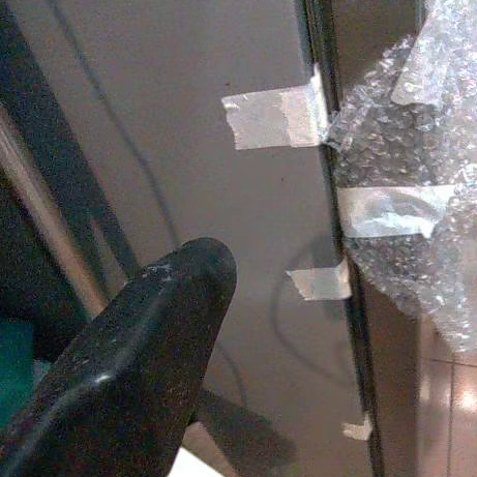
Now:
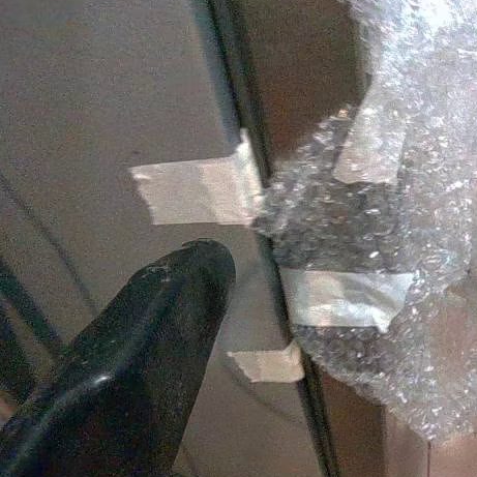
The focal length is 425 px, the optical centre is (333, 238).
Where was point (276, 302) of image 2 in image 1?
[333, 220]
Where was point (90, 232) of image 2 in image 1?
[179, 160]
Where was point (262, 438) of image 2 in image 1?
[308, 361]
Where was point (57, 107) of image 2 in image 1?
[167, 47]
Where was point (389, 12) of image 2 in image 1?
out of view
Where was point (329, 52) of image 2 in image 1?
out of view
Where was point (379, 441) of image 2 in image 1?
[413, 360]
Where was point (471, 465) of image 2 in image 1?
out of view
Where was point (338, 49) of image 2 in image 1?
out of view
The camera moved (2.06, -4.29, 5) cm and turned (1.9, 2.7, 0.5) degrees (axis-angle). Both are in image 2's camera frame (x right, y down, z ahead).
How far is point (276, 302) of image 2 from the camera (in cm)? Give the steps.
Match in image 1: (333, 220)
Lens distortion: small
Corrected for the turn = (333, 220) rotated by (-1.9, -2.7, -0.5) degrees = (313, 234)
Shift in y = 234 − 302 = -68 px
Pixels from centre = 234 − 238 = -4 px
Depth = (focal length × move down − pixels from centre × move ahead) / shift = (425 × (-4.29) − (-4) × 5) / (-68) = (-1823.25 − (-20)) / (-68) = -1803.25 / (-68) = 26.5 cm
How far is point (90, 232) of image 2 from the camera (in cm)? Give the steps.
Match in image 1: (179, 160)
Lens distortion: small
Corrected for the turn = (179, 160) rotated by (-1.9, -2.7, -0.5) degrees = (156, 175)
Shift in x = 156 − 90 = 66 px
Pixels from centre = 156 − 333 = -177 px
Depth = (focal length × move right − pixels from centre × move ahead) / shift = (425 × 2.06 − (-177) × 5) / 66 = (875.5 − (-885)) / 66 = 1760.5 / 66 = 26.7 cm
